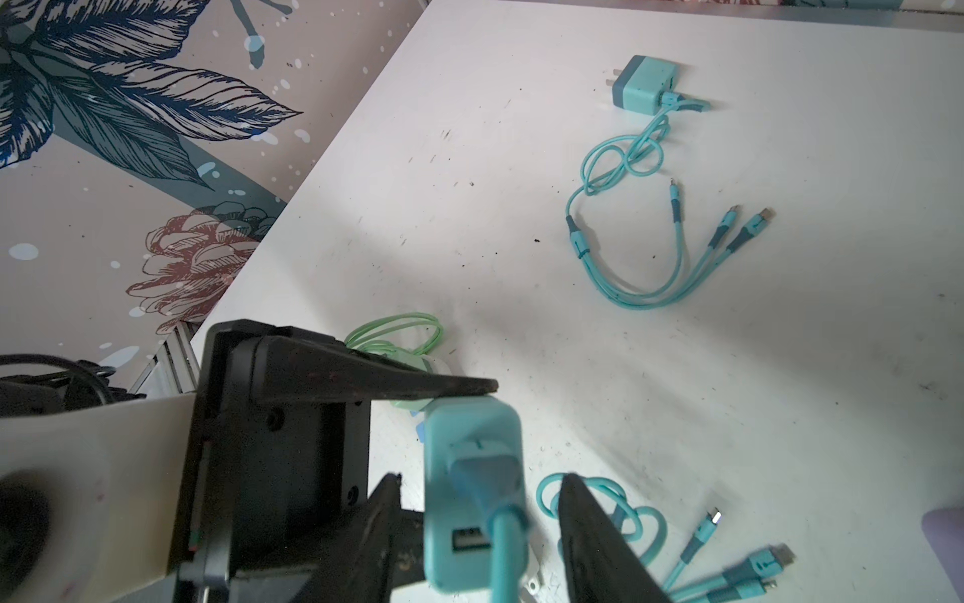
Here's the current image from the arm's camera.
<question>What depth does the camera see the teal plastic charger plug near 477,522 at? Report lengths in cm. Tell me briefly.</question>
<answer>Somewhere near 8.1 centimetres.</answer>
